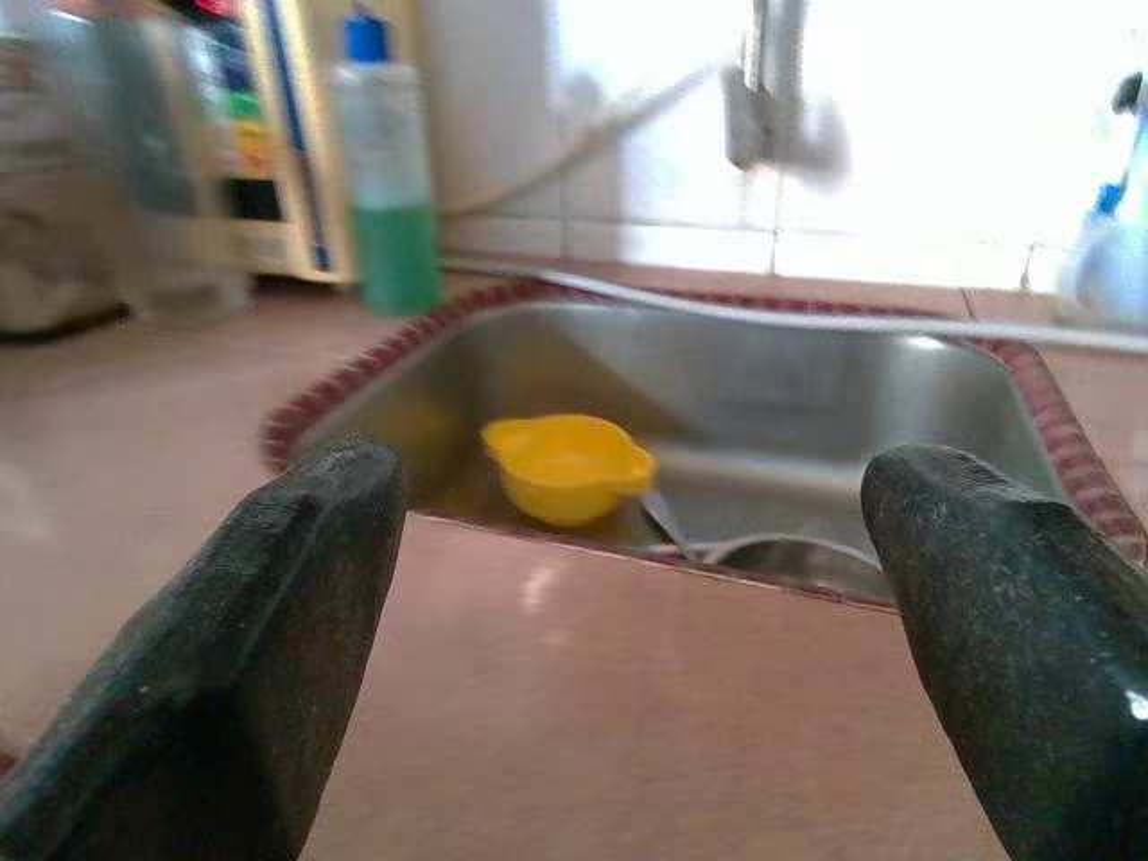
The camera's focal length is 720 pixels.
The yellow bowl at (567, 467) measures 11.7 cm across.
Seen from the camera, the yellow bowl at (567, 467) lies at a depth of 57.1 cm.
